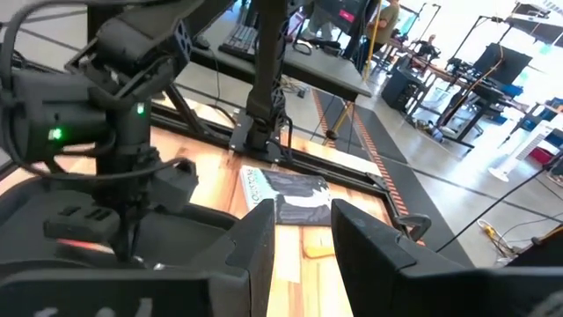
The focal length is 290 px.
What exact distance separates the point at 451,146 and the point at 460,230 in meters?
2.121

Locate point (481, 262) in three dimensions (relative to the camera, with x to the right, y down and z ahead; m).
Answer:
(1.531, 0.775, 2.127)

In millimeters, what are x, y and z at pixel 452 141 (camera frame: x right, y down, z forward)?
(2613, -282, 4255)

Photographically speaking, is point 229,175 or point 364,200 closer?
point 229,175

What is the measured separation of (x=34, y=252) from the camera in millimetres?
346

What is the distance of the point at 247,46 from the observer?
1087mm

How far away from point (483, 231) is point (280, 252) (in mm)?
2791

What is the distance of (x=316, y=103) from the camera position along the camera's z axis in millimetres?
3414

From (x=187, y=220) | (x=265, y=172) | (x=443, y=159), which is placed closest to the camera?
(x=187, y=220)

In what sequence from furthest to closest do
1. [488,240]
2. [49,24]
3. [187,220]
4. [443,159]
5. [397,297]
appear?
[443,159]
[49,24]
[488,240]
[187,220]
[397,297]

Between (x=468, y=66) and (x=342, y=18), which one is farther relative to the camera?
(x=468, y=66)

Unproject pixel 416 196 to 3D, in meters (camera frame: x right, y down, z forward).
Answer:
(1.242, 0.331, 2.560)

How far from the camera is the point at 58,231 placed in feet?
0.855

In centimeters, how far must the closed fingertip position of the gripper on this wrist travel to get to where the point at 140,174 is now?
25.1

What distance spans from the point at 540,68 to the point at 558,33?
0.471 meters

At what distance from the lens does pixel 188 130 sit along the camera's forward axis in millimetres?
648

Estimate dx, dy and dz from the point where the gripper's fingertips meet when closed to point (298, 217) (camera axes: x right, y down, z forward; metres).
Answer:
(0.028, 0.094, 0.456)

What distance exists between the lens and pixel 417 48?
441.0 centimetres

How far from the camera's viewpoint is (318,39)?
1354 millimetres

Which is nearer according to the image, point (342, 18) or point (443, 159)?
point (342, 18)

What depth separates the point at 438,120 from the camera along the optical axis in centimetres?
423.0

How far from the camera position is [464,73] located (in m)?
3.809

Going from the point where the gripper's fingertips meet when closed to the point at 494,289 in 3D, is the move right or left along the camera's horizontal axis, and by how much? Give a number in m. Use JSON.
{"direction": "right", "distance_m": 0.018}

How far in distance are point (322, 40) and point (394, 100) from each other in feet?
11.625

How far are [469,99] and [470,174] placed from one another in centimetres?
115.8

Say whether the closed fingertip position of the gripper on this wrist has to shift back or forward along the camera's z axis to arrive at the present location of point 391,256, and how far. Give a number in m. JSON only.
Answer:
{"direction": "back", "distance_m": 0.044}

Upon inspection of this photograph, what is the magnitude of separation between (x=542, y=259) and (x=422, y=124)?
2664 millimetres
